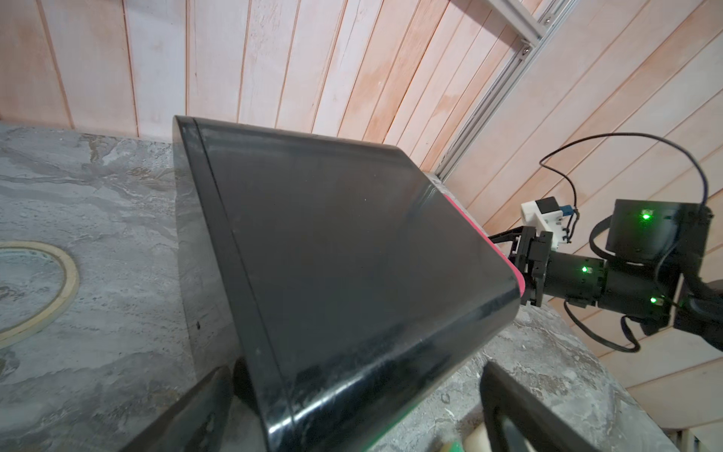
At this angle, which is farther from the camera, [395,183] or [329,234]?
[395,183]

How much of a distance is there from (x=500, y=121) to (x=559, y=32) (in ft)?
0.643

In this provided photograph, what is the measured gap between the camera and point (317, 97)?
492 mm

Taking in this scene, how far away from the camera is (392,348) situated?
105 mm

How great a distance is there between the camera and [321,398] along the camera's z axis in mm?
80

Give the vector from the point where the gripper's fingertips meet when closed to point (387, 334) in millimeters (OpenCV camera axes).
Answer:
(14, -9, 13)

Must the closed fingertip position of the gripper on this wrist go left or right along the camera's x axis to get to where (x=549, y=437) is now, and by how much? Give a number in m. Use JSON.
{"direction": "right", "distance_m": 0.048}

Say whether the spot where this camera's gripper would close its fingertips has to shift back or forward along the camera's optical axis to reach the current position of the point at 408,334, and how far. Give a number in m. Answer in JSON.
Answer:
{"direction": "forward", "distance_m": 0.019}

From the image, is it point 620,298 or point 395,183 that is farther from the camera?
point 620,298

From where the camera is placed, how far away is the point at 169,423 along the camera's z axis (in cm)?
6.6

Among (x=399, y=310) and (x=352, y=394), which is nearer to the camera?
(x=352, y=394)

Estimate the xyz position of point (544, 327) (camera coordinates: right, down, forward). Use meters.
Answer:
(0.366, 0.174, 0.488)

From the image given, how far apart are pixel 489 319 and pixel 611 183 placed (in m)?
0.614

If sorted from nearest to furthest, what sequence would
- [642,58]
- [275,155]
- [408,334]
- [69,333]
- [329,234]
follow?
1. [408,334]
2. [329,234]
3. [275,155]
4. [69,333]
5. [642,58]

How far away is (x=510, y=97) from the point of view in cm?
66.5

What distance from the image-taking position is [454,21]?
0.511 m

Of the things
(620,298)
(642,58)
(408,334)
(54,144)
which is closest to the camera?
(408,334)

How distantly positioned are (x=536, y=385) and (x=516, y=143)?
0.540m

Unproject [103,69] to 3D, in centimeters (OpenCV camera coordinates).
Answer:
(-33.2, -20.0, 33.4)

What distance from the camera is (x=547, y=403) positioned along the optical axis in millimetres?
367

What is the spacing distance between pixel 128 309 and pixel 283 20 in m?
0.412

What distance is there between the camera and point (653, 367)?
1.642 ft

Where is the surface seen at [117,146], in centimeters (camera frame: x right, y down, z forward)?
(-32.4, -10.9, 34.5)

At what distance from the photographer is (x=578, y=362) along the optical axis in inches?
18.15

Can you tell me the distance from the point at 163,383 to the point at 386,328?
0.701 ft

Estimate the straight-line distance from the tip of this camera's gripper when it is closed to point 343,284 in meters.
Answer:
0.036

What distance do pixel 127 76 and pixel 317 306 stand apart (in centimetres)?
44.8
